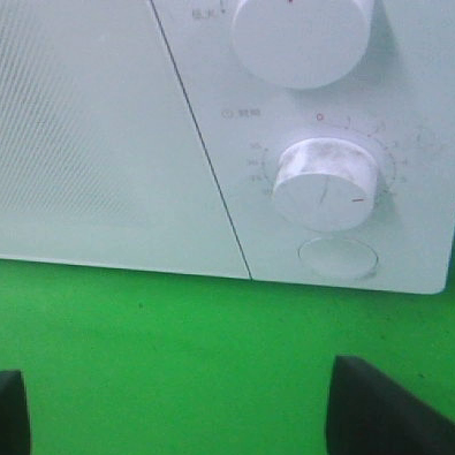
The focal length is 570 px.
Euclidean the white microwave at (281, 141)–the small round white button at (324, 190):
1.0in
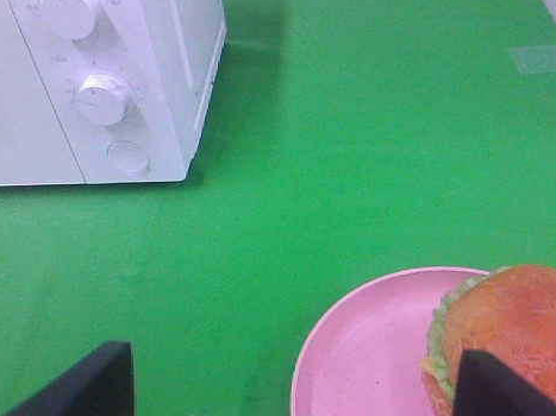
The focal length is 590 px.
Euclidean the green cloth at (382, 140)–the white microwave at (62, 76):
11.3in
